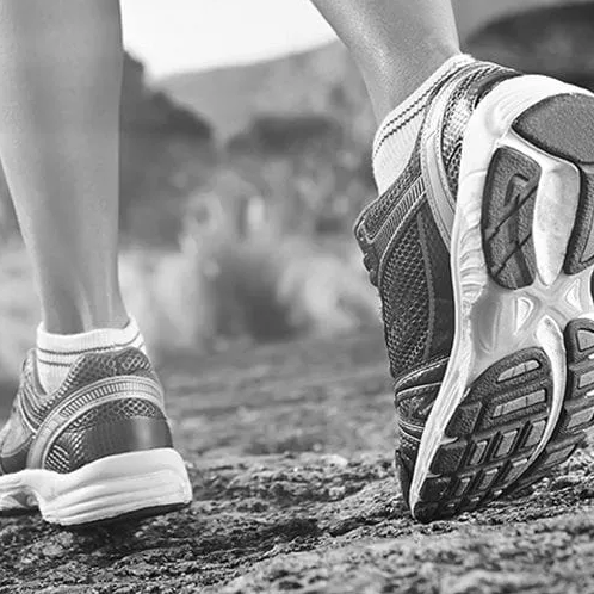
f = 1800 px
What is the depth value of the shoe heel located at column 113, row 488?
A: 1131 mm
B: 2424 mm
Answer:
A
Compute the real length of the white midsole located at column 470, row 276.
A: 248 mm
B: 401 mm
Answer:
A
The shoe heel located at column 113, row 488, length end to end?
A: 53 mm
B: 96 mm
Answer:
B
